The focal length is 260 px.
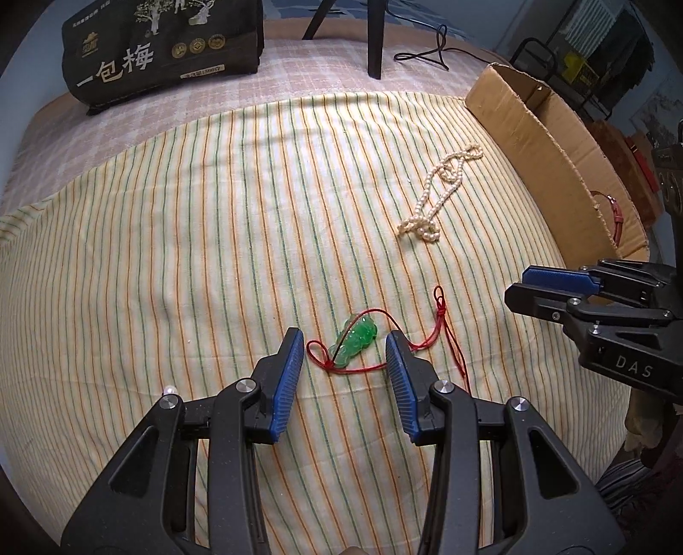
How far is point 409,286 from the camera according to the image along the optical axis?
0.15 metres

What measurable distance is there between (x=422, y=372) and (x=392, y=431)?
6.0 cm

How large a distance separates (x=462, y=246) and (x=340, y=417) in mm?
129

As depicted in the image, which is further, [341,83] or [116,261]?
[341,83]

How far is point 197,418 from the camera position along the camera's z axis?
0.199 ft

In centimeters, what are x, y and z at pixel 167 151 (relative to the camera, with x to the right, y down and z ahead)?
(-13.2, -8.9, 15.2)

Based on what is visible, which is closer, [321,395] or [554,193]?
[321,395]

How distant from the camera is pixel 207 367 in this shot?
0.12 metres

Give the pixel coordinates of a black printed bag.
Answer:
(162, 46)

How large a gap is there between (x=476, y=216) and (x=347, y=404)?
155mm

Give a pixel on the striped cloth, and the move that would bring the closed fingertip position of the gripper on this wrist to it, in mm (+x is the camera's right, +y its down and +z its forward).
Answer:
[192, 235], offset (-88, -55, 7)

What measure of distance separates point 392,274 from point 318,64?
241 mm

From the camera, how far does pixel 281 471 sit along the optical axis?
10.5 centimetres

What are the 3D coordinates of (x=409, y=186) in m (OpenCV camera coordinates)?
(0.047, -0.057, 0.173)

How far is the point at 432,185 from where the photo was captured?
0.18 metres

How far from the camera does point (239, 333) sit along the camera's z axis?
12.5cm

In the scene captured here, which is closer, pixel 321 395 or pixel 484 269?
pixel 321 395

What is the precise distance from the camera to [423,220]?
6.11 inches

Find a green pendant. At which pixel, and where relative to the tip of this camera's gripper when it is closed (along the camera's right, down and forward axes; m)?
(356, 339), offset (0.008, 0.001, 0.001)

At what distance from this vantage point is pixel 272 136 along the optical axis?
16.8 cm
